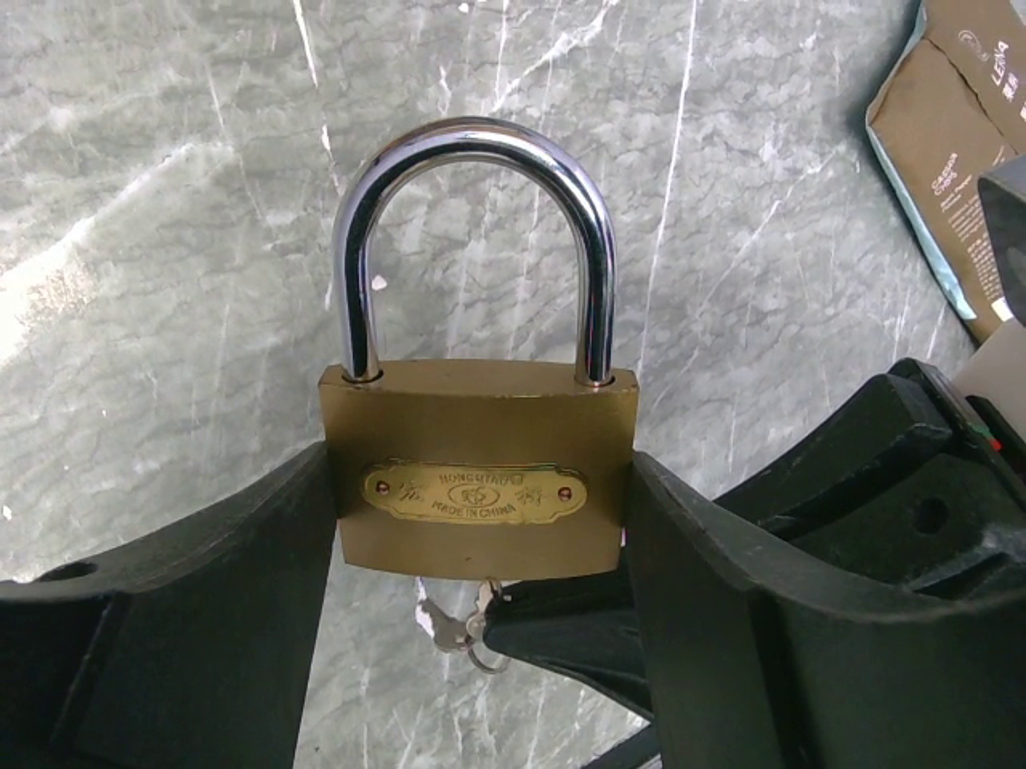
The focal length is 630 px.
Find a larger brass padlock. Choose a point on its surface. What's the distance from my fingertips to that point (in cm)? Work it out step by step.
Where the fingertips would meet: pixel (485, 463), depth ~ 14.9 cm
Larger brass padlock: pixel (478, 468), depth ~ 13.4 cm
Ahead = object depth - fingertip depth = 13.4 - 14.9 = -1.5 cm
Right of the fingertips ~ -0.1 cm
Down from the fingertips ~ -0.1 cm
Distance = sqrt(ahead**2 + right**2 + down**2) = sqrt((-1.5)**2 + (-0.1)**2 + (-0.1)**2) = 1.5 cm
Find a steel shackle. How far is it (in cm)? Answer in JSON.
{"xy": [510, 144], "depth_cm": 11.8}
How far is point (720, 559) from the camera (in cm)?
8.3
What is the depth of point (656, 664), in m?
0.11
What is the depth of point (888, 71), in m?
0.41
